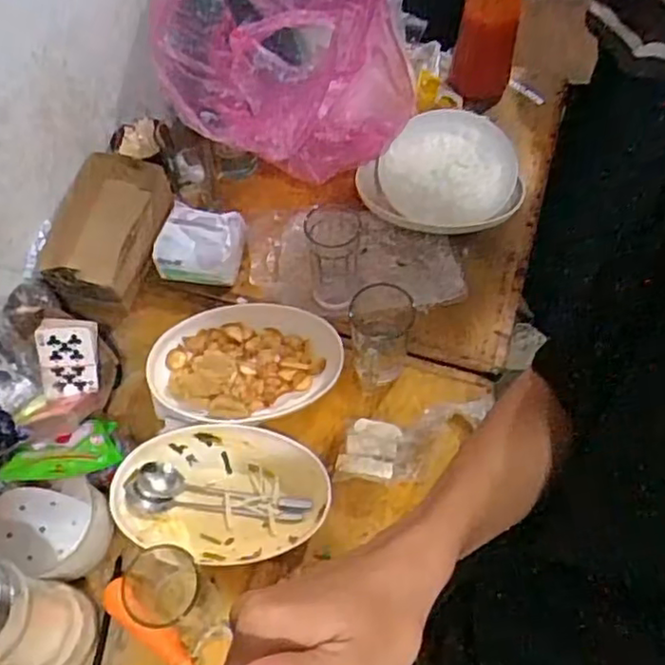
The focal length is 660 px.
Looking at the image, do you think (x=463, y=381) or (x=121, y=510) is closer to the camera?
(x=121, y=510)

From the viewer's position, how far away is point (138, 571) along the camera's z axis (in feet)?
2.173

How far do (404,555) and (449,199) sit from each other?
25.79 inches

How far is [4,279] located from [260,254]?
0.317m

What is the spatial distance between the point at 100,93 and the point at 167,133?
0.317ft

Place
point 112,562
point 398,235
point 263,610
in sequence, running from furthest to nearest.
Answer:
point 398,235, point 112,562, point 263,610

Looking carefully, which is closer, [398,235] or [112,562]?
[112,562]

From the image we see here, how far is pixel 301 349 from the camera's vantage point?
0.821 m

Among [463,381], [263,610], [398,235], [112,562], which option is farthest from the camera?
[398,235]

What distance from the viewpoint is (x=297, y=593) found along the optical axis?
0.986 ft

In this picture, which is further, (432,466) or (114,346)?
(114,346)

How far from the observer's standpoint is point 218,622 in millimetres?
684

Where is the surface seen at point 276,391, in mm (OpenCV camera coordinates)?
(-67, 72, 795)

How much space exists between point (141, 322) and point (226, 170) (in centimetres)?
26.5

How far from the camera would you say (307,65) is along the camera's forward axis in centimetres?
81.2

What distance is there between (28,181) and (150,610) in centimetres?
51.0

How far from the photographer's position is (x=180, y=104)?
78.2cm

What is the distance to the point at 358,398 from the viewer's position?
2.591ft

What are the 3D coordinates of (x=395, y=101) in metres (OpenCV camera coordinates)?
(0.083, -0.302, 0.858)

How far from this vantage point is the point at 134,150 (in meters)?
0.866

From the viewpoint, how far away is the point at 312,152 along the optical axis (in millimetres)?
847

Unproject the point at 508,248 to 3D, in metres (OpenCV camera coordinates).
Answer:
(0.239, -0.114, 0.893)

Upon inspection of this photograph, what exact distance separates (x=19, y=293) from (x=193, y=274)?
20.9 centimetres
